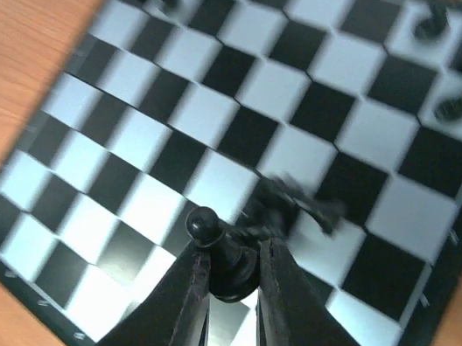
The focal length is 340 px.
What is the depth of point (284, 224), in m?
0.179
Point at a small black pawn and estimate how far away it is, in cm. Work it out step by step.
Location: (451, 109)
Edges: (451, 97), (458, 120)
Size in the image = √((458 − 451)² + (120 − 97)²) = 24 px
Physical size ≈ 1.2 cm
Distance = focal length × physical size / size in the image = 340 × 1.2 / 24 = 17.0 cm
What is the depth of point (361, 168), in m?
0.180
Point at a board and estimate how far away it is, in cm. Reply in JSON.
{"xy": [294, 72], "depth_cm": 20.3}
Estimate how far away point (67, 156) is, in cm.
22.8
